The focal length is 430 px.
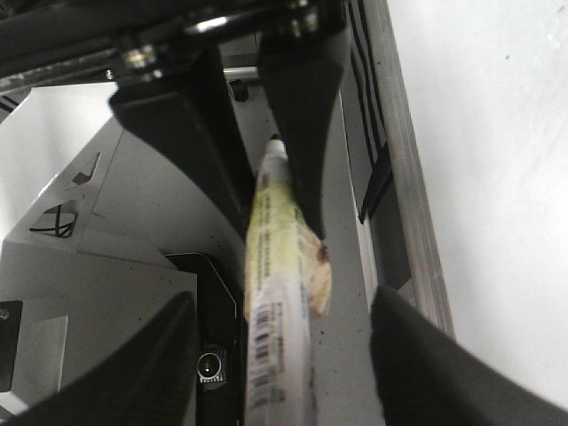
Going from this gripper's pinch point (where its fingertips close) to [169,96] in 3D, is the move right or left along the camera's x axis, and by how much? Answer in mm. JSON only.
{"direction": "left", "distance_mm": 30}

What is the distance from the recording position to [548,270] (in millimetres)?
216

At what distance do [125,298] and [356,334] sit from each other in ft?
1.87

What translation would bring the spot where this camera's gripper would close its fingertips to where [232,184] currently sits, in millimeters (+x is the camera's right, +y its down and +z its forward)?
(-18, -38, 15)

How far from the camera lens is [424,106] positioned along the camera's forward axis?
29.4cm

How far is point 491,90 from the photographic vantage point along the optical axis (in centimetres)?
25.8

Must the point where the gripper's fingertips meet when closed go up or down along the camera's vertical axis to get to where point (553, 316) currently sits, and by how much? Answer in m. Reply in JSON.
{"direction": "down", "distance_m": 0.022}

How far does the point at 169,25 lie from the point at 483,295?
0.21 meters

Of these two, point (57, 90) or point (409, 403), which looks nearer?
point (409, 403)

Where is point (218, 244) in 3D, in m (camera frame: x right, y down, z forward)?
(-0.184, 0.109, 1.160)

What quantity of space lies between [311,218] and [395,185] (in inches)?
6.52

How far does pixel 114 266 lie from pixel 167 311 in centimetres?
62.8

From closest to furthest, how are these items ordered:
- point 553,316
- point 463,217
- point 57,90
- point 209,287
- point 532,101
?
point 553,316 < point 532,101 < point 463,217 < point 57,90 < point 209,287

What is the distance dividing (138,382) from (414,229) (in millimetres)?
231

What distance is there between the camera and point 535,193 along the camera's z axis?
22.8 centimetres

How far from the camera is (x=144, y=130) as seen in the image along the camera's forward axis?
0.12m

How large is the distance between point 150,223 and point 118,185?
0.525ft

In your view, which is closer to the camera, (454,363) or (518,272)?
(454,363)

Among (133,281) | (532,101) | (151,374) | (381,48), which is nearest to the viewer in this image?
(151,374)

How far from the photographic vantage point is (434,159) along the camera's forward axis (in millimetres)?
280

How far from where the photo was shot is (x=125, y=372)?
75 mm

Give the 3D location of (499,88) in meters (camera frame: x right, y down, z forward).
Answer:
(0.123, -0.067, 0.254)

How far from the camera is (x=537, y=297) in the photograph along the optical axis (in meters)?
0.22

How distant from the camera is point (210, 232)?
1176 mm

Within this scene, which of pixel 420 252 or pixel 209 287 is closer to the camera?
pixel 420 252

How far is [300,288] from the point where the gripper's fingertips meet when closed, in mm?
10

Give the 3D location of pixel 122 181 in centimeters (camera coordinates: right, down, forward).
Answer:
(-47.0, -6.4, 124.6)
